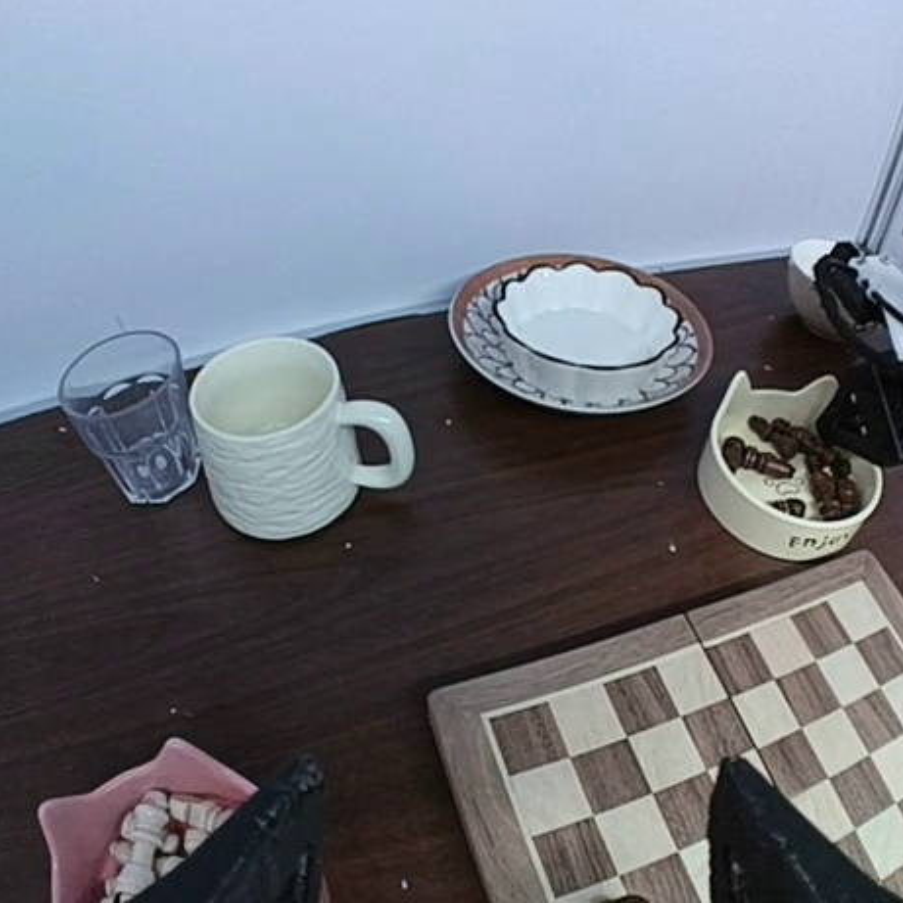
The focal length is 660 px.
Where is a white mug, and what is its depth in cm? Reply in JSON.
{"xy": [288, 480], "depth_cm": 35.6}
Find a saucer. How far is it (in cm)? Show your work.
Pixel: (480, 339)
Edge pixels: (453, 334), (710, 334)
Apparent size = 710 − 453 = 257 px
Physical size ≈ 20.3 cm
Distance = focal length × physical size / apparent size = 660 × 20.3 / 257 = 52.1 cm
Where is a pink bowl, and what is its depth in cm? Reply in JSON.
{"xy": [79, 823], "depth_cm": 21.9}
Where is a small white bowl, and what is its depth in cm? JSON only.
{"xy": [588, 333], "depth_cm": 52.3}
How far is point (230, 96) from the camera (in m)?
0.39
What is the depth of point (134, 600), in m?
0.35
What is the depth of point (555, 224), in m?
0.59
